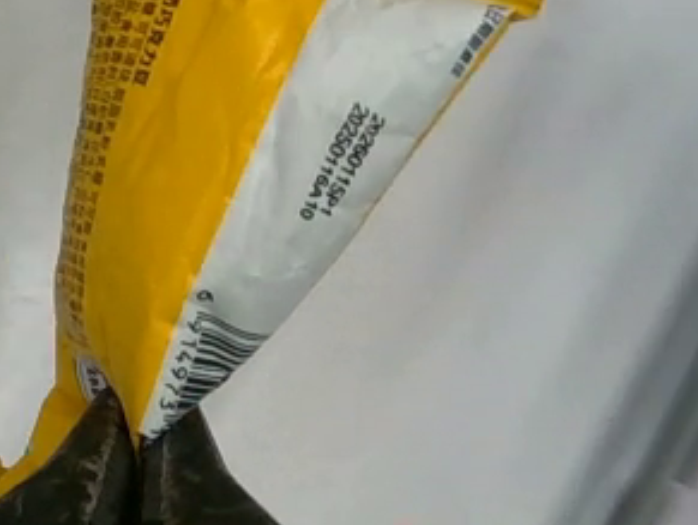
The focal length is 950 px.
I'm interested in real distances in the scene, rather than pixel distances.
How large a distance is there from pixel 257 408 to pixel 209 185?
0.14 m

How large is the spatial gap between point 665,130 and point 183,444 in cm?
27.8

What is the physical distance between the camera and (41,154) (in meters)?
0.21

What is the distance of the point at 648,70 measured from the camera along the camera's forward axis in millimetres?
346

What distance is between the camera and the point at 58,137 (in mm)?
216

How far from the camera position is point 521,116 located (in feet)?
1.01

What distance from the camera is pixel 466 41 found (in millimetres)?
125

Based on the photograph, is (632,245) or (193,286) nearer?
(193,286)

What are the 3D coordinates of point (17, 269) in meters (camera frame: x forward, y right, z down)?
(0.209, -0.076, 0.001)

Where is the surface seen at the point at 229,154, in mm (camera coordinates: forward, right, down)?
(119, -15, -14)

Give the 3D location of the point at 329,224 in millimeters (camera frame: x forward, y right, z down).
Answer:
(123, -3, -5)

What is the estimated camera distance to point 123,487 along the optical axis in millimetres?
100

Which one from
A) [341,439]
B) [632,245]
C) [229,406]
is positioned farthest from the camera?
[632,245]

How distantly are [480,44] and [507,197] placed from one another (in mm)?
182

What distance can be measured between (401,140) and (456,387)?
17.8 centimetres

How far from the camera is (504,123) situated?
0.30 metres

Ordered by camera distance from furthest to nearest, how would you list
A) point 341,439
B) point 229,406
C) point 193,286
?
point 341,439 > point 229,406 > point 193,286

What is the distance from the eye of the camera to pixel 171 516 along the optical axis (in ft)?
0.29

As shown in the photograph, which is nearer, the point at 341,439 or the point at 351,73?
the point at 351,73

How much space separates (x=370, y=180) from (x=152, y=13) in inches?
1.45

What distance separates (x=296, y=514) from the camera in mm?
257

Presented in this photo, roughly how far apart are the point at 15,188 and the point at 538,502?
7.77 inches

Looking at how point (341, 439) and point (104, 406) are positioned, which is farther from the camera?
point (341, 439)
